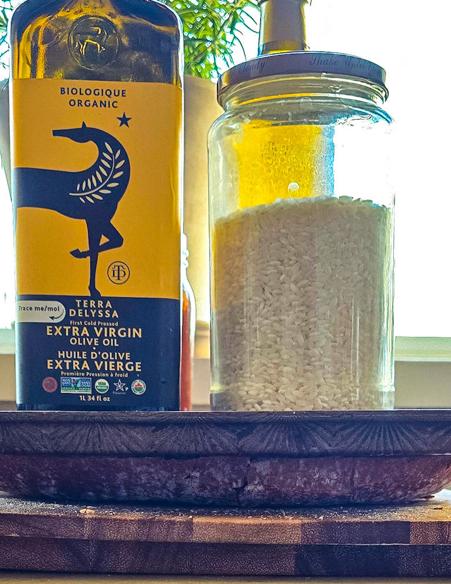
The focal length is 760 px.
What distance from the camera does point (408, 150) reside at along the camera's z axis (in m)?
0.94

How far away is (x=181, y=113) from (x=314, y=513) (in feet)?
0.85

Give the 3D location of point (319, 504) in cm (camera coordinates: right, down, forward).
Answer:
(5, 12, 43)

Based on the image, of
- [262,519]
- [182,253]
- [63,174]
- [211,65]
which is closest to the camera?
[262,519]

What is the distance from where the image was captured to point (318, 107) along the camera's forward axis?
0.52m

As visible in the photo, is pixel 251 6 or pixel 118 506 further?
pixel 251 6

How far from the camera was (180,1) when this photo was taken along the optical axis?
0.71 meters

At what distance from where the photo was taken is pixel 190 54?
28.1 inches

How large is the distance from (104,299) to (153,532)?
0.14 meters

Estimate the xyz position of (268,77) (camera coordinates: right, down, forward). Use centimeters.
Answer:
(3, -14, 50)

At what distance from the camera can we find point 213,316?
0.53m

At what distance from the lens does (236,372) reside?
0.50 meters

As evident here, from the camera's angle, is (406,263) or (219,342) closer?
(219,342)

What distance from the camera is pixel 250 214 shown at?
494mm

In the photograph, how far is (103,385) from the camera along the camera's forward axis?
1.48 ft

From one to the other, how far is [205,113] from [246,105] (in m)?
0.17

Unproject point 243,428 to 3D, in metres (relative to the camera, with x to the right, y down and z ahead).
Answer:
(0.01, 0.07, 0.40)

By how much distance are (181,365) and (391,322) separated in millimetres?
151

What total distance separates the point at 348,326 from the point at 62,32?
26cm

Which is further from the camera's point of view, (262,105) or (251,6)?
(251,6)

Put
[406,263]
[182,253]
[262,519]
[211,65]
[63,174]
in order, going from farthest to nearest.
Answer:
[406,263] > [211,65] > [182,253] > [63,174] > [262,519]

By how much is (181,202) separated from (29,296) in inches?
4.5

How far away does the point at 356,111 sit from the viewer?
1.73 feet
